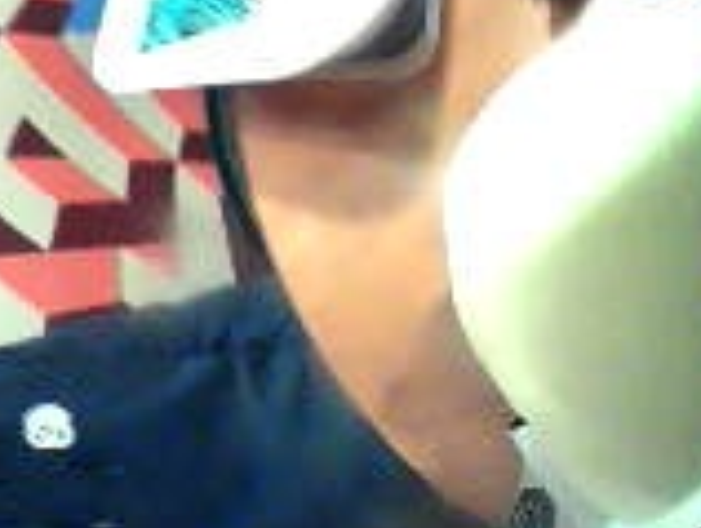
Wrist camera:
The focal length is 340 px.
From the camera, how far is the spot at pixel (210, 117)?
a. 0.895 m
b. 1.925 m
b
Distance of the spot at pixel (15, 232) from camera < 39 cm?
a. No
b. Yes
a
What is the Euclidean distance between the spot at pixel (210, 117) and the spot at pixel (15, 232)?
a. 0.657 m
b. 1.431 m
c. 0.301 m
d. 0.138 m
b
